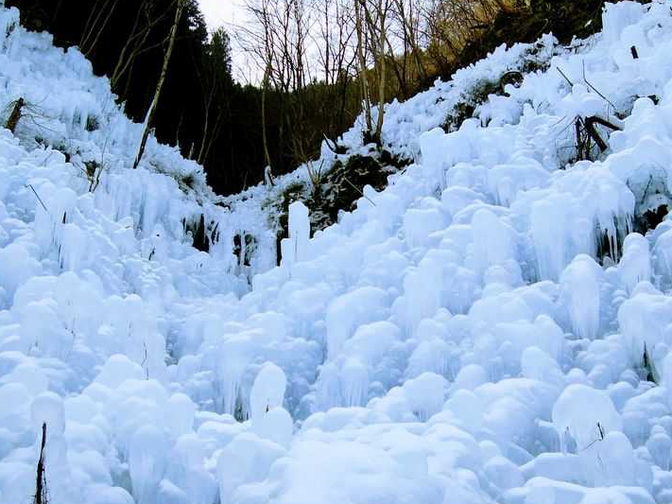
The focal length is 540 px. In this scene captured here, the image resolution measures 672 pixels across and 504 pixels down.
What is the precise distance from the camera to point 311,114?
1250 cm

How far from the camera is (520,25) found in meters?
7.96

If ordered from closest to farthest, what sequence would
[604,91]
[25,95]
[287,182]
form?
[604,91]
[25,95]
[287,182]

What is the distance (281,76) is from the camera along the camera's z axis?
12.0 meters

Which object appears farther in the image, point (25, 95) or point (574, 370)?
point (25, 95)

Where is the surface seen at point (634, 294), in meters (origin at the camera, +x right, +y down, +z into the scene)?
(1.62, 0.23, 2.81)

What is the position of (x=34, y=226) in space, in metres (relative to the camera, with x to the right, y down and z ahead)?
(-2.42, -0.21, 4.47)

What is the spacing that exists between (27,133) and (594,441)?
5.97m

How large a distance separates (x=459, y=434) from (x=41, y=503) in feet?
5.19

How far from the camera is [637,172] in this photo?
138 inches

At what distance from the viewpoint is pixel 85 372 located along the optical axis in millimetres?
3331

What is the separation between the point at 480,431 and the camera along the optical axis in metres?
2.36

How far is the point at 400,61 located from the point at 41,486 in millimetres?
12637

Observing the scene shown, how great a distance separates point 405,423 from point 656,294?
146cm

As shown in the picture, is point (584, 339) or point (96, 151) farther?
point (96, 151)

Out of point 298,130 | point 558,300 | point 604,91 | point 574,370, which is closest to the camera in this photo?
point 574,370

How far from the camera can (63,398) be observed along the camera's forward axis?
2.99 metres

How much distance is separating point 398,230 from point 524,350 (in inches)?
82.7

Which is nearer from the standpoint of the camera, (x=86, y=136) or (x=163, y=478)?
(x=163, y=478)

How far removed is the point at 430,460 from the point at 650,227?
93.3 inches

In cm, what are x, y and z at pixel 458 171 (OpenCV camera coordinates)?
(108, -70, 462)

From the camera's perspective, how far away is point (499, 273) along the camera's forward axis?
134 inches

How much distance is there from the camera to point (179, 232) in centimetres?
668
